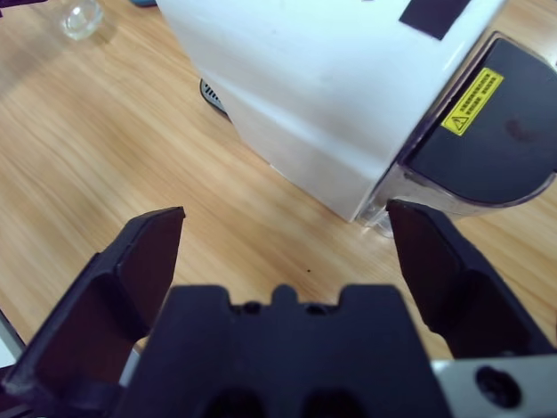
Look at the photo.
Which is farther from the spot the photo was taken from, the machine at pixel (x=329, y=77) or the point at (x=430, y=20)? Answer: the machine at pixel (x=329, y=77)
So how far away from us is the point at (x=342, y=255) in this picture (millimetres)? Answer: I'd say 299 mm.
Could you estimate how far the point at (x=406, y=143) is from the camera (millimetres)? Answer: I'd say 146 mm.
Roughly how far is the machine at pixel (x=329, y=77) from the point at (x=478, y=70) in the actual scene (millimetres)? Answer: Looks like 91 mm.
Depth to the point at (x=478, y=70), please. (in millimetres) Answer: 151 mm from the camera.
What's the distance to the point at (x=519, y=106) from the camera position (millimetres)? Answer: The camera is 142 mm from the point at (x=519, y=106).
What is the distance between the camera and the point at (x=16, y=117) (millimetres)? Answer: It's roughly 421 mm from the lens.
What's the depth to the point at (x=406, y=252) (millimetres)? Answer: About 101 mm.
